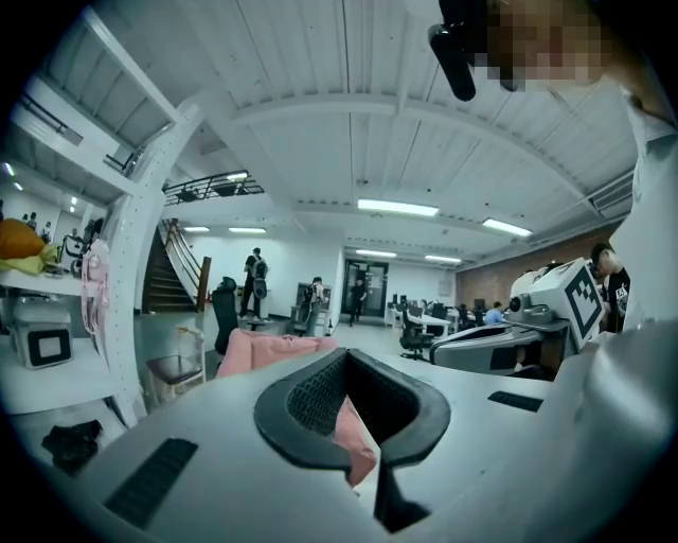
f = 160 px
Q: If I'm looking through this camera, how far away is the pink armchair at (265, 347)?
1: 1.9 m
2: 0.8 m
3: 1.2 m
4: 3.0 m
A: 2
Q: Can you see whether point (464, 194) or point (433, 169) is farther from the camera?
1: point (464, 194)
2: point (433, 169)
A: 1
Q: Compare the depth of point (377, 184) and point (345, 302); which is closer to the camera?
1: point (345, 302)
2: point (377, 184)
A: 2
Q: In this picture, how far from the camera is point (274, 158)?
1: 11.6 m
2: 6.4 m
3: 3.5 m
4: 2.0 m
A: 4
Q: the camera and point (370, 182) less than 5.1 m apart?
1: Yes
2: No
A: 1
Q: Checking: how far is point (316, 310) from my camera right now?
1: 1.8 m
2: 3.4 m
A: 2
Q: I need the actual distance from point (377, 184) to the pink armchair at (265, 347), not the on-screen one.
1: 1.2 m
2: 2.6 m
3: 1.8 m
4: 3.9 m
A: 2
